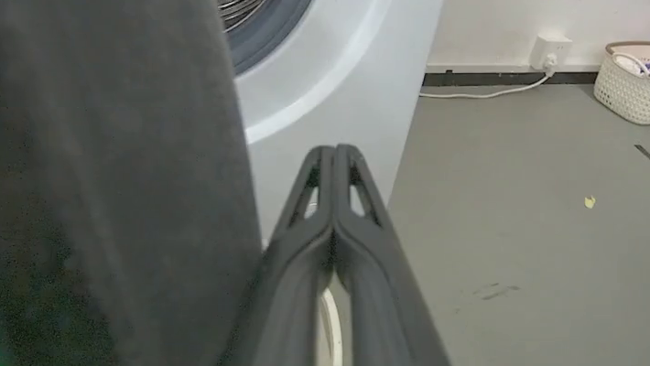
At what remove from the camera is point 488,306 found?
2.302 ft

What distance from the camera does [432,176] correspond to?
918 millimetres

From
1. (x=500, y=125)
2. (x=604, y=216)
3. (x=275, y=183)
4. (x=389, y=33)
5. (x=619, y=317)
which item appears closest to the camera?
(x=389, y=33)

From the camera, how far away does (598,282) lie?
2.481 ft

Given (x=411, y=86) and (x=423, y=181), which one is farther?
(x=423, y=181)

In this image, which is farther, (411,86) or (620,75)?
(620,75)

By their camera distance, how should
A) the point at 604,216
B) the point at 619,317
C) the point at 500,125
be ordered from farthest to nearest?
the point at 500,125 → the point at 604,216 → the point at 619,317

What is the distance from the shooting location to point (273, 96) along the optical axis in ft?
1.648

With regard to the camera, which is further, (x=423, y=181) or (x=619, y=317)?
(x=423, y=181)

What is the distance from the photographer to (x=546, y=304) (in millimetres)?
715

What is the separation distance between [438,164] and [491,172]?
114mm

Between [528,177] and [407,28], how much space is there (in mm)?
624

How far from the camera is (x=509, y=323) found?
2.243 feet

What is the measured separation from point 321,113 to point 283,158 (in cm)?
7.7

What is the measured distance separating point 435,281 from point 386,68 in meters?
0.386

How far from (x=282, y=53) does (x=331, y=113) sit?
0.090 metres

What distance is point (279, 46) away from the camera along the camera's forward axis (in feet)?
1.533

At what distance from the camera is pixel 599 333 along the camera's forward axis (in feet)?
2.248

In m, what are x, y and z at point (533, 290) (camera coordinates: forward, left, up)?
(0.731, -0.338, -0.175)

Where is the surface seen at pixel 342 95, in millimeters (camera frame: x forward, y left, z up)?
(503, -20, 99)

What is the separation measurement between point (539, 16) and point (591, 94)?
31.4cm

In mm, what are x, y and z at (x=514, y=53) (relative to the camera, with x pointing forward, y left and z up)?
(1187, -527, 358)

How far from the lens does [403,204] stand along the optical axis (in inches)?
33.31
